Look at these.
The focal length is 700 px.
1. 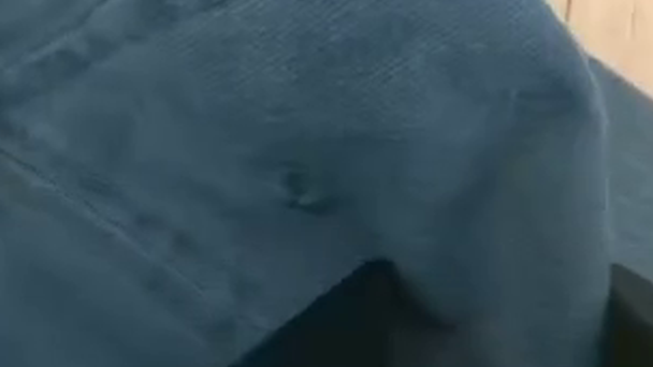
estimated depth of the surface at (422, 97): 10 centimetres.
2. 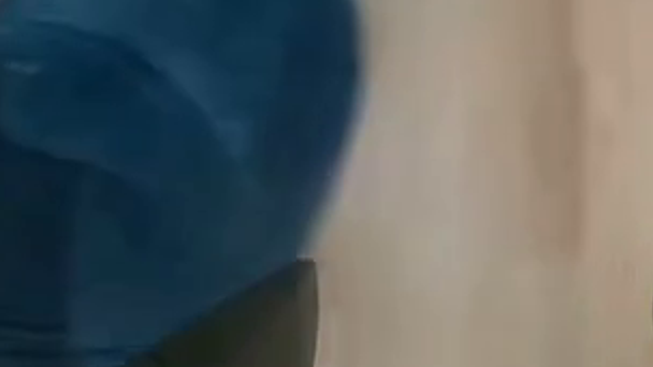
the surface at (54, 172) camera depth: 23 centimetres.
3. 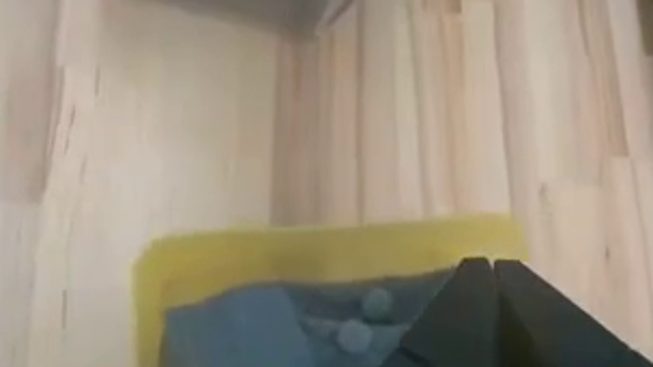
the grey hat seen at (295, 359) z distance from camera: 28 centimetres.
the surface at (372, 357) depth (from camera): 33 centimetres.
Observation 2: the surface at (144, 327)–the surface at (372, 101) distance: 12 centimetres.
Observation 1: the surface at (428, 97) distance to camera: 10 centimetres.
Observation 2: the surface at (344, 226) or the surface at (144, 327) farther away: The surface at (344, 226).
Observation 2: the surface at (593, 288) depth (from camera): 26 centimetres.
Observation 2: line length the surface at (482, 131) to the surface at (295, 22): 8 centimetres.
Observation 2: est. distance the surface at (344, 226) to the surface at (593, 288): 10 centimetres.
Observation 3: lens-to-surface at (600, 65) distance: 46 centimetres.
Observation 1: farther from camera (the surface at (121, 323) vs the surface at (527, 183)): The surface at (121, 323).
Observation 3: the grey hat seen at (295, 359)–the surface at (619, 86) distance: 31 centimetres.
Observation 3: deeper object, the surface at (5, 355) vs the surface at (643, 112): The surface at (643, 112).
